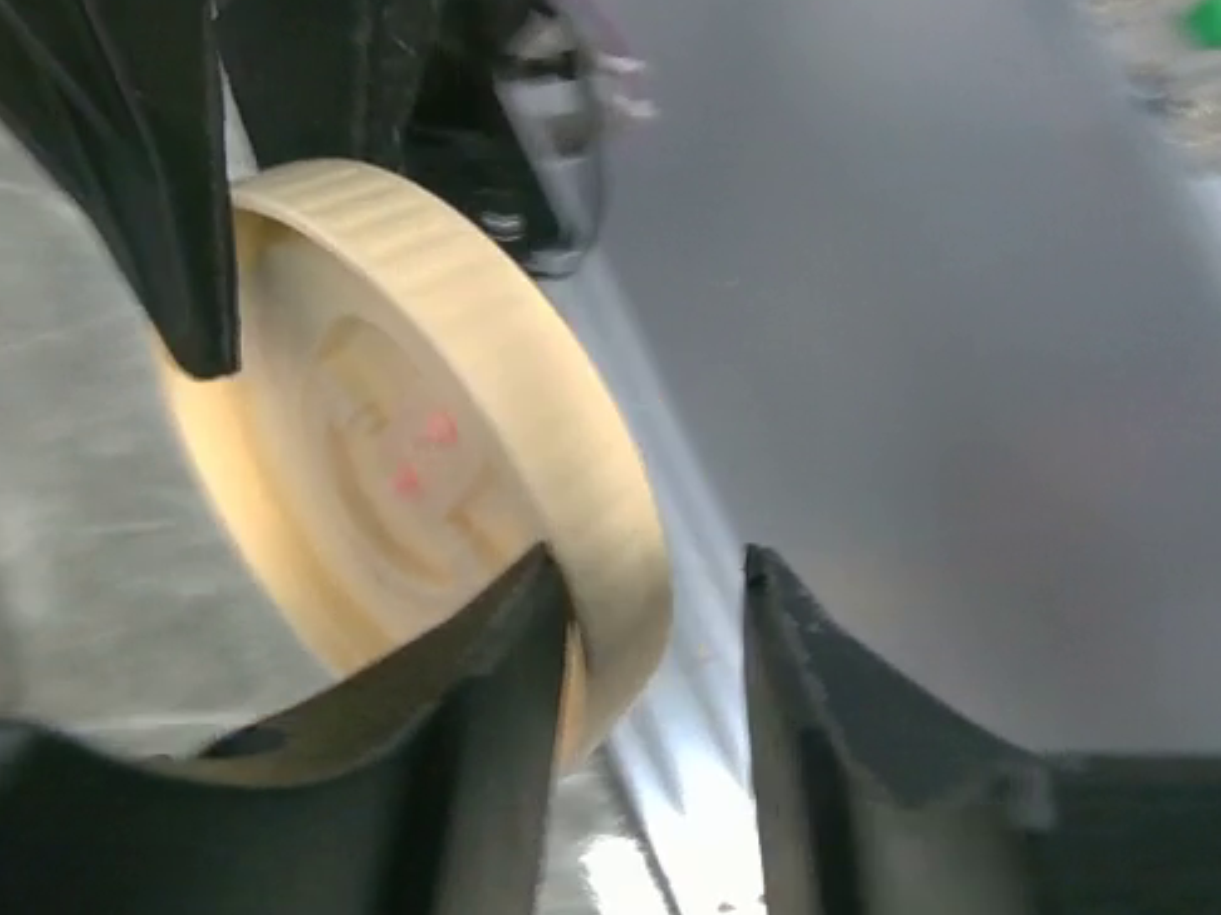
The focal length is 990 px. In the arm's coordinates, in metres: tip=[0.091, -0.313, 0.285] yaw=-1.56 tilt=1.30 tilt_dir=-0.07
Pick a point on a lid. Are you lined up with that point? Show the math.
Lid: pixel (398, 443)
Spot straight below the gripper: (656, 565)
Error right in the picture ≈ -0.041 m
Error up in the picture ≈ 0.024 m
Picture right, in the arm's axes = (cos(yaw), sin(yaw)) = (cos(-1.56), sin(-1.56)) = (0.011, -1.000)
Picture up, in the arm's axes = (-sin(yaw), cos(yaw)) = (1.000, 0.011)
Move = error right · picture right + error up · picture up = -0.041 · (0.011, -1.000) + 0.024 · (1.000, 0.011) = (0.024, 0.041) m
Goal = tip + move = (0.091, -0.313) + (0.024, 0.041) = (0.115, -0.272) m
Distance to move = √(0.024² + 0.041²) = 0.048 m
Lined up (within 0.02 m)? 0.048 ≥ 0.02, so no
